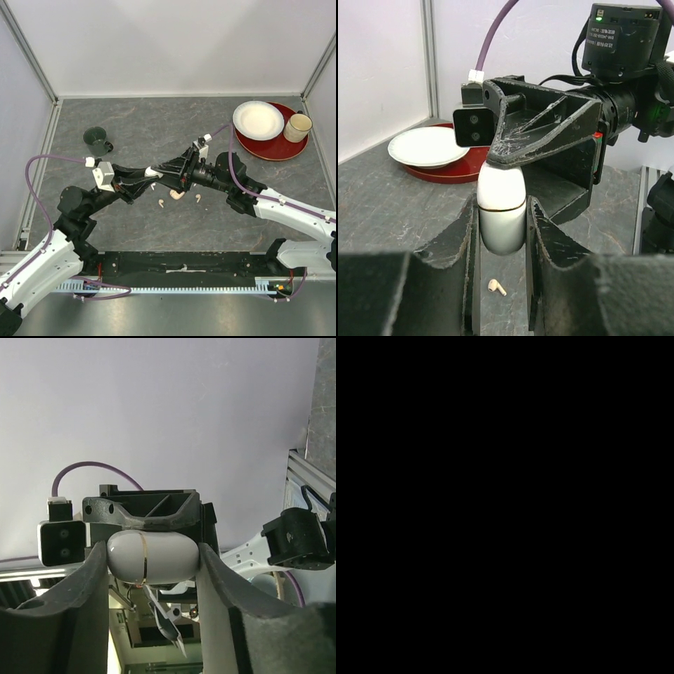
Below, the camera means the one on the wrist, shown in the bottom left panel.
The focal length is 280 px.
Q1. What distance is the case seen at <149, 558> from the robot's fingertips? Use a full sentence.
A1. The gap between the jaw tips and the case seen at <149, 558> is about 2.0 cm.

